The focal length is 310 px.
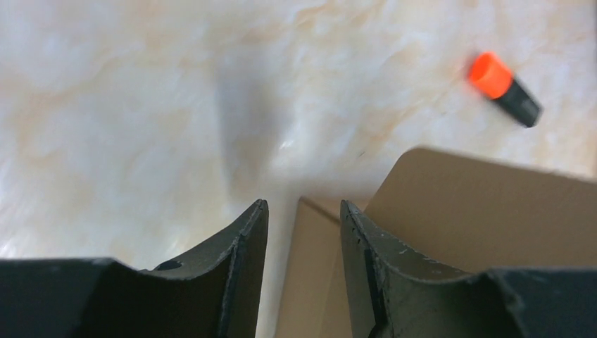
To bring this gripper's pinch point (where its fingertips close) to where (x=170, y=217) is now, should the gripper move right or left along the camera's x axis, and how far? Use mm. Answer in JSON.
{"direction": "left", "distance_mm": 75}

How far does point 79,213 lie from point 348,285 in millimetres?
136

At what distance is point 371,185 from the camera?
0.231 meters

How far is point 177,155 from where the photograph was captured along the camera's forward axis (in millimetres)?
165

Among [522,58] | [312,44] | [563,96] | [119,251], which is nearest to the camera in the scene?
[119,251]

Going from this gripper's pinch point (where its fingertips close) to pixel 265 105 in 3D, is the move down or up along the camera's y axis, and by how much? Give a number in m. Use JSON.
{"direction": "up", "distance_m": 0.057}

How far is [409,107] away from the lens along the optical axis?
230mm

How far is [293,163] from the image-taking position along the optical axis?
197 millimetres

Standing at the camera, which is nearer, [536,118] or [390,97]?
[390,97]

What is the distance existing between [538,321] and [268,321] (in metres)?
0.215

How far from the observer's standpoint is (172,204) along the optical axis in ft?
0.559

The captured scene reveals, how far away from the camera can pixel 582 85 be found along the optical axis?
1.089 feet

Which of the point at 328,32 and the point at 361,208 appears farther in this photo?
the point at 361,208

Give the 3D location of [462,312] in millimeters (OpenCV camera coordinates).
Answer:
(22, 19, 41)

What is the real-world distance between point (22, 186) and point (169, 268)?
122 mm

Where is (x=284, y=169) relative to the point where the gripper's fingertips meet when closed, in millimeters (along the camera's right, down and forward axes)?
(-12, -19, 46)

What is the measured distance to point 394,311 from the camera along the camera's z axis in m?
0.060

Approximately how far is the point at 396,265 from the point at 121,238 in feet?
0.493

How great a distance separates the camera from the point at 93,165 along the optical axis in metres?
0.149

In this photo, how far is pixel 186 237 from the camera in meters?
0.178

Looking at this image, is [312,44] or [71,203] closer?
[71,203]

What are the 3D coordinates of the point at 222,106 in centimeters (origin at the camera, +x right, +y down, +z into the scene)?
(-4.5, -3.5, 17.0)

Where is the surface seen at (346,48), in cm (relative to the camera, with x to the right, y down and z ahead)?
(2.8, -7.8, 19.6)

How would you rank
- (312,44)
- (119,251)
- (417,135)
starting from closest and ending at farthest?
(119,251) < (312,44) < (417,135)

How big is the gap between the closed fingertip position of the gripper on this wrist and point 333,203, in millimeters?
69

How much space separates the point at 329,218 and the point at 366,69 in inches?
4.12

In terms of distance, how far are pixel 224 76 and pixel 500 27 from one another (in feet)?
0.782
